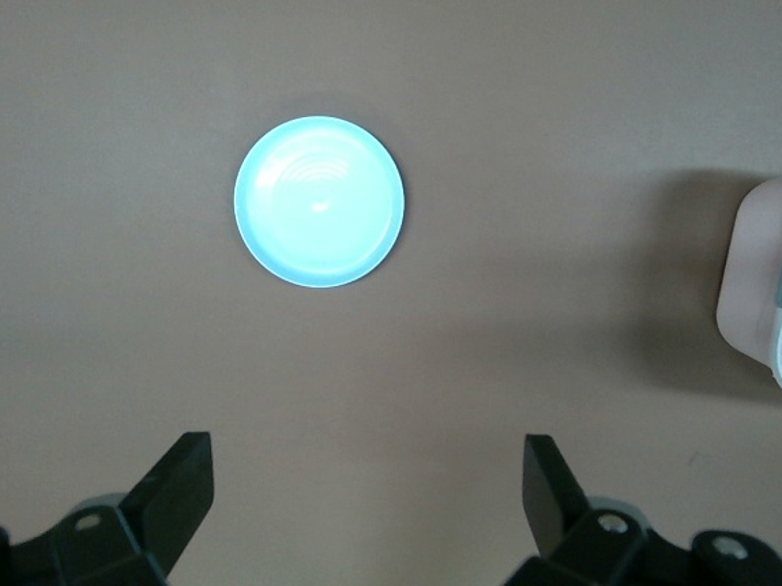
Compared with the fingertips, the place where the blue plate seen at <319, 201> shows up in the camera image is higher.
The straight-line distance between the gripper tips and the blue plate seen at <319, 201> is 17.7 inches.
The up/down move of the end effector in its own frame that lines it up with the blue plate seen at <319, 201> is 3.8 inches up.
